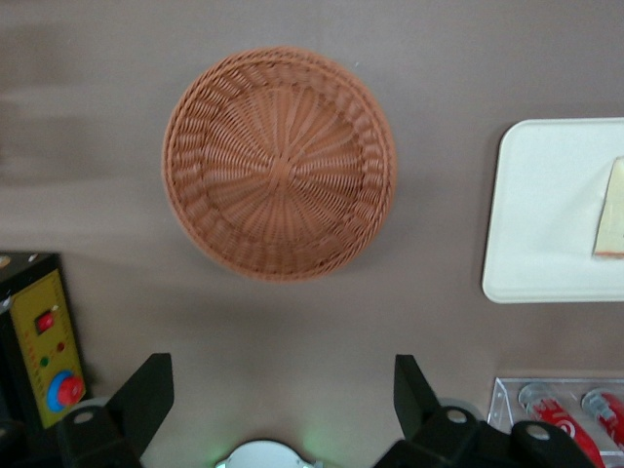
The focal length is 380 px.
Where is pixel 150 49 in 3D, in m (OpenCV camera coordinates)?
(-0.209, -0.242, 0.478)

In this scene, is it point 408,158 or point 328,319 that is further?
point 328,319

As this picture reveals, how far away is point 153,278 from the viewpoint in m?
0.585

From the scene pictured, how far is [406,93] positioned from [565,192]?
0.870 ft

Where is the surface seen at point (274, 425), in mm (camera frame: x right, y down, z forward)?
(-72, 335, 676)

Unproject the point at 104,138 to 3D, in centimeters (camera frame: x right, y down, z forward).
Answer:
(-28.8, -13.8, 51.6)

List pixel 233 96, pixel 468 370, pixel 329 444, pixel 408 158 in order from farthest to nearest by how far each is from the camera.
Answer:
pixel 329 444
pixel 468 370
pixel 408 158
pixel 233 96

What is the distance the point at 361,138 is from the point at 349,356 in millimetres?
351

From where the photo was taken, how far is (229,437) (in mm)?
688

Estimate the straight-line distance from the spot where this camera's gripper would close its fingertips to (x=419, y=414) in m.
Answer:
0.067

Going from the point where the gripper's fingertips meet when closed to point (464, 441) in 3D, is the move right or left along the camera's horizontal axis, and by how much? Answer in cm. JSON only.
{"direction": "right", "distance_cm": 4.9}

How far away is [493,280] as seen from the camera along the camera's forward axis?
572 mm

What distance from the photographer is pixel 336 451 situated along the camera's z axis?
2.274 ft

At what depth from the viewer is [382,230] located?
1.807 ft

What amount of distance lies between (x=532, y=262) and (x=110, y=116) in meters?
0.636

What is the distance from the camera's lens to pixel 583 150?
506mm

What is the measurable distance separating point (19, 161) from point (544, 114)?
720mm

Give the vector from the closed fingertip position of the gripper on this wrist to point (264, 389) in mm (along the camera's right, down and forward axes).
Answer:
(-74, 207, 487)

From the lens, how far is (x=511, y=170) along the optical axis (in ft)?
1.695

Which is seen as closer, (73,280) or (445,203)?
(445,203)

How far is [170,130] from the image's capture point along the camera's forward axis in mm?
457

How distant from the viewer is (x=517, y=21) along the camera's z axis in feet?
1.507

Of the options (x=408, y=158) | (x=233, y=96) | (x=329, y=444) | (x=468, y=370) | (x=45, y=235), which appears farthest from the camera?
(x=329, y=444)

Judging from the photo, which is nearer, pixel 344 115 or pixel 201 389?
pixel 344 115

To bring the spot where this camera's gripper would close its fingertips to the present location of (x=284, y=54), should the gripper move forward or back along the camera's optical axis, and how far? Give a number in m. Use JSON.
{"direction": "forward", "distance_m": 0.261}

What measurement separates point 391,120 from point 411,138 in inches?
1.48

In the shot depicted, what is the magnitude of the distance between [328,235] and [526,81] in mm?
325
